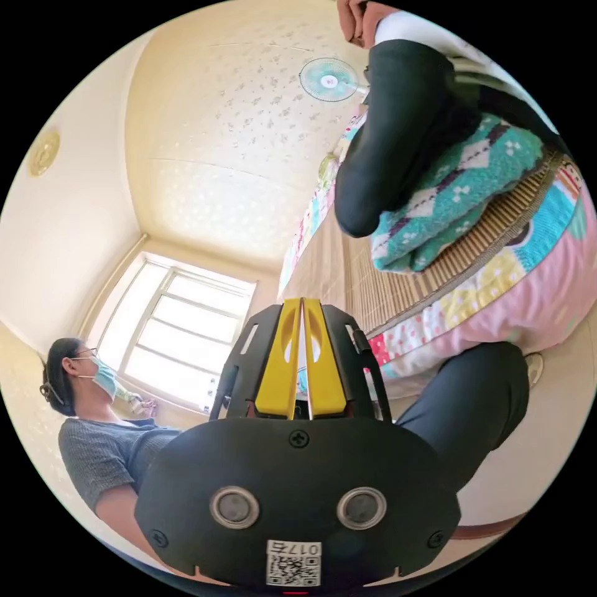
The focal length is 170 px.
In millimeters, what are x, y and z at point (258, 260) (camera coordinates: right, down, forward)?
(-592, -660, 2421)

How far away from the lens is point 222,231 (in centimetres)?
204.0

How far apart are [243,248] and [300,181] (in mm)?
1212

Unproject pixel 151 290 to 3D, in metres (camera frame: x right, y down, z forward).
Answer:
(-2.245, -0.238, 2.062)

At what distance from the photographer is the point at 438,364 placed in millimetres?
213

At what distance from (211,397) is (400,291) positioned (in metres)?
2.189

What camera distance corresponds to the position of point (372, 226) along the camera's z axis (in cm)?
19.3

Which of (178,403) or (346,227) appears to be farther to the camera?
(178,403)

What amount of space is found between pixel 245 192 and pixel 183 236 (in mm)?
1275

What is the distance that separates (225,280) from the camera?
2.436m

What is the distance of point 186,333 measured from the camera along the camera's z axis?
199.2 centimetres

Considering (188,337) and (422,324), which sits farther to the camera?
(188,337)

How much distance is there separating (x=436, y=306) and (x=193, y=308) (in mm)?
2605

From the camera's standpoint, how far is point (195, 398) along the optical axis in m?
1.659

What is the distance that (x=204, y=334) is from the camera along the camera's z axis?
2.073m

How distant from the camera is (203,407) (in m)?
1.626

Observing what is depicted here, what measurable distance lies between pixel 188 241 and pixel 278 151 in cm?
185.7

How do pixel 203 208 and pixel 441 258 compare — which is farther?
pixel 203 208

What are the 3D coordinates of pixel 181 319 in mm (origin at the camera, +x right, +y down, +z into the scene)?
(-1605, 193, 2052)

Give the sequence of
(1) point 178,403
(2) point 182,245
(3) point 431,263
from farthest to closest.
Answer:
1. (2) point 182,245
2. (1) point 178,403
3. (3) point 431,263

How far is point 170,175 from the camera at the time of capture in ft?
4.407

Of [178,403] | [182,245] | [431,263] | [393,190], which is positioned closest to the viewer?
[393,190]

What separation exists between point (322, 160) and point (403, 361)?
173.3 cm
